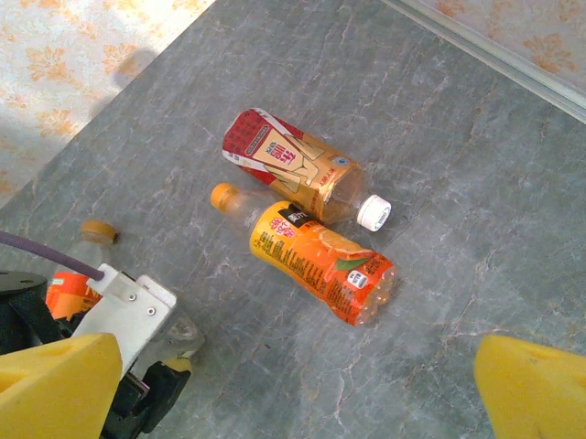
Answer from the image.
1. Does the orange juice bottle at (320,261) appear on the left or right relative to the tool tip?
From what I can see, right.
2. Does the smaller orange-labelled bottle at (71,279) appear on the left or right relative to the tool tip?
From what I can see, left.
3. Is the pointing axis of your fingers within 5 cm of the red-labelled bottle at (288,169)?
Yes.
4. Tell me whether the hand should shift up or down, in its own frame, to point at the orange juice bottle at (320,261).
In the gripper's frame, pointing straight at the orange juice bottle at (320,261) requires the gripper to move down.
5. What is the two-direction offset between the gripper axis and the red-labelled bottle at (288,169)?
The in-plane displacement from the gripper axis to the red-labelled bottle at (288,169) amounts to 0.8 cm to the left and 3.4 cm down.
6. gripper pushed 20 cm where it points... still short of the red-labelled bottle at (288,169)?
Yes.
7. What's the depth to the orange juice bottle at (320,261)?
The camera is 29.7 cm from the orange juice bottle at (320,261).
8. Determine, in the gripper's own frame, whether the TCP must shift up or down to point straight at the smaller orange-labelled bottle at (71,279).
In the gripper's own frame, the vertical direction toward the smaller orange-labelled bottle at (71,279) is down.
